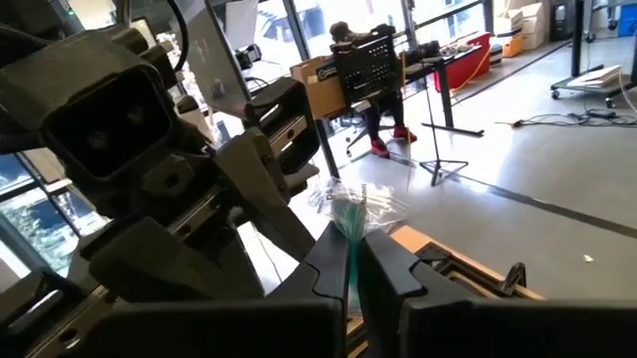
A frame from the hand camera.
Input: Is pixel x=182, y=213 out past 1 foot from the camera?
Output: no
Input: Is pixel x=487, y=16 out past 8 feet from the camera?
Output: yes
Input: Is pixel x=45, y=98 out past 0.8 feet from the camera?
Output: no
Input: Is pixel x=387, y=177 out past 4 feet from the camera?
Output: yes
